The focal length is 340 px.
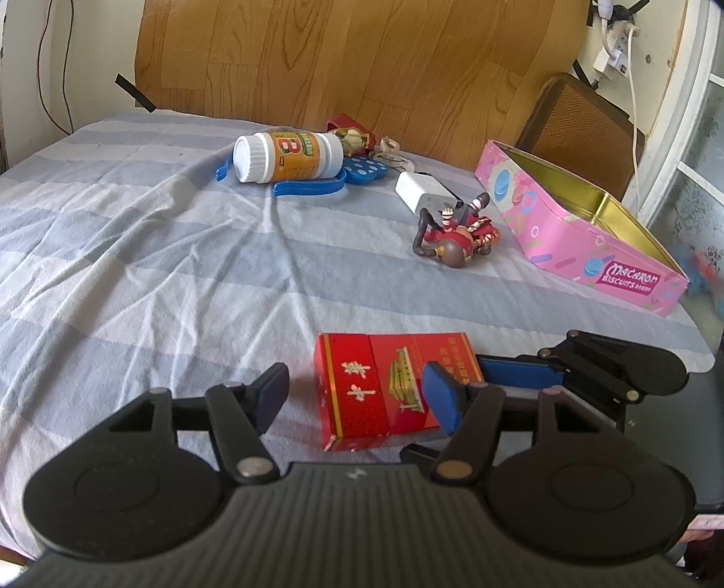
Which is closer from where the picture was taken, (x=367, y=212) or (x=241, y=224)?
(x=241, y=224)

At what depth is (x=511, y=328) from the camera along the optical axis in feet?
0.773

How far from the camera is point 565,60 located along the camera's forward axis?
1.391 ft

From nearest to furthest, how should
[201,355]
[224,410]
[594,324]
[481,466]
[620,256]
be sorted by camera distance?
[481,466], [224,410], [201,355], [594,324], [620,256]

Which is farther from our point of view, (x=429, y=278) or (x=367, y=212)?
(x=367, y=212)

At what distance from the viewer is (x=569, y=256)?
0.309 metres

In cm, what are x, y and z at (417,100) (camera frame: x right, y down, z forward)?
(10.9, -32.0, 50.3)

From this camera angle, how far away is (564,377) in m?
0.155

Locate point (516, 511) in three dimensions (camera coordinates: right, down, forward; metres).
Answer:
(0.029, 0.040, 0.045)

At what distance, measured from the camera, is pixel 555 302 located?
0.279m

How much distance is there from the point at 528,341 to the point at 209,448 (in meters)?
0.222

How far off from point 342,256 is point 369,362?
0.368 feet

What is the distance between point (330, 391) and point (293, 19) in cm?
52.3

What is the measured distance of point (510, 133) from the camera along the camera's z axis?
545 millimetres

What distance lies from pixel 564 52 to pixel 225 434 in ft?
2.349

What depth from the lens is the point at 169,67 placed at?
415 millimetres

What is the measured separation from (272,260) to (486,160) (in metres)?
0.432

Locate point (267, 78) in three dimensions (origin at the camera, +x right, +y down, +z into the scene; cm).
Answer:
(-13.7, -33.8, 45.3)

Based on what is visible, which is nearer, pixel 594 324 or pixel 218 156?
pixel 594 324

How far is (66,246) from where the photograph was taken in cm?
18.7

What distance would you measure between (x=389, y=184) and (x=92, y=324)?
0.337m

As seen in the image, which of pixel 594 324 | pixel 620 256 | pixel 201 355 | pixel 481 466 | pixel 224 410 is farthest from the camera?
pixel 620 256

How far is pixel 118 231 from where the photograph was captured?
0.206 meters
